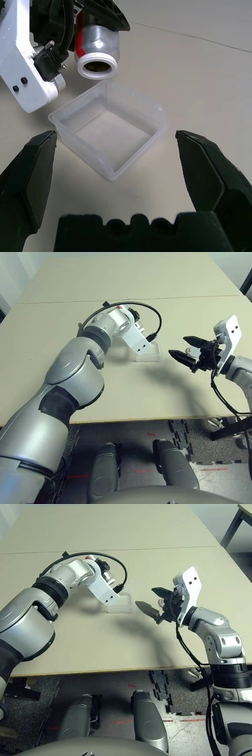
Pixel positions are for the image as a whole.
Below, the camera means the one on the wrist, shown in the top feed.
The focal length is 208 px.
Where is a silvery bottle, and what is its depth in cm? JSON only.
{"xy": [98, 42], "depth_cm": 22.6}
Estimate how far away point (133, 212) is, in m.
0.208
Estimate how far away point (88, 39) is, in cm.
22.7
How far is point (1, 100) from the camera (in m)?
0.367
